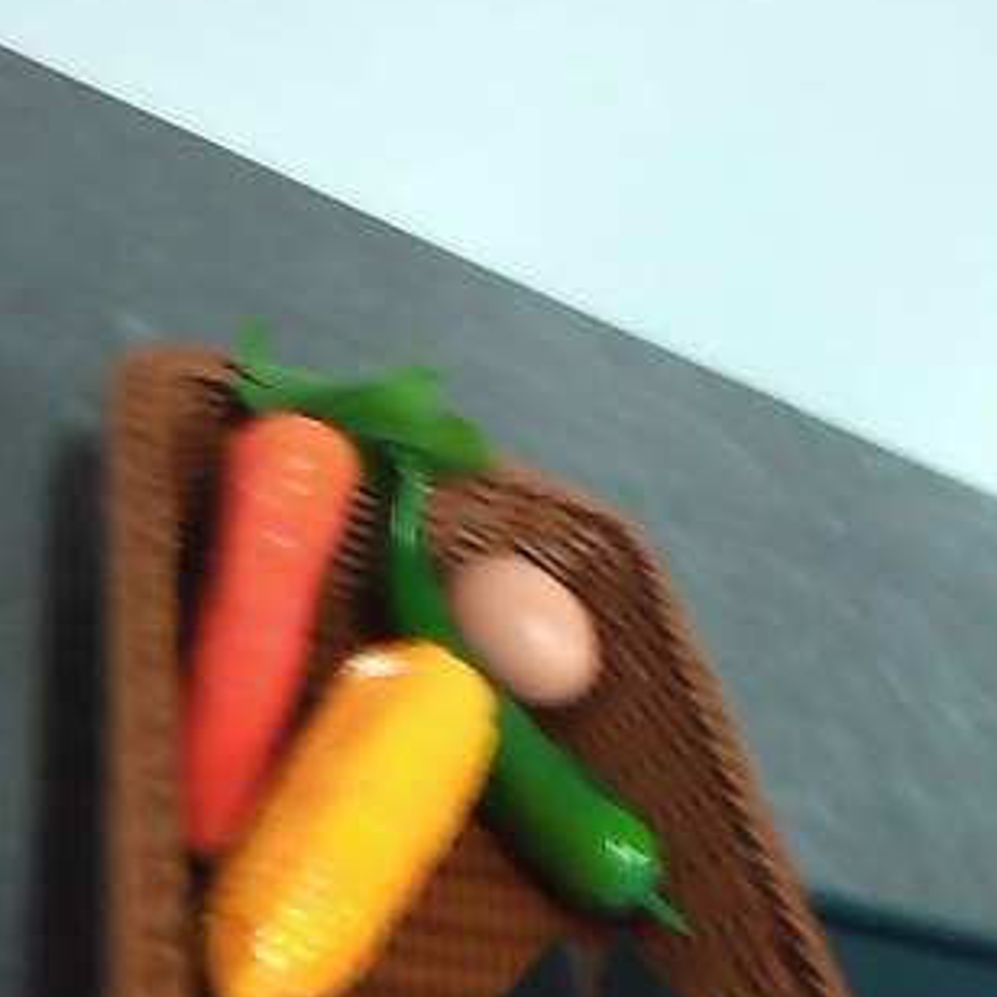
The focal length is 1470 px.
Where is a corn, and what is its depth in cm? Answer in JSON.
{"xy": [347, 836], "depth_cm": 34.3}
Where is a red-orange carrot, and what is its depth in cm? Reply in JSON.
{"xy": [260, 623], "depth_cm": 39.6}
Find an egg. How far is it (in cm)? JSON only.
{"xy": [526, 629], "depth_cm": 47.3}
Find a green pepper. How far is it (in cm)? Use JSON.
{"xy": [538, 788], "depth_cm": 43.0}
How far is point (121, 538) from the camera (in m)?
0.366
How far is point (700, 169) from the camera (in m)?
0.813
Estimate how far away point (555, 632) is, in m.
0.477
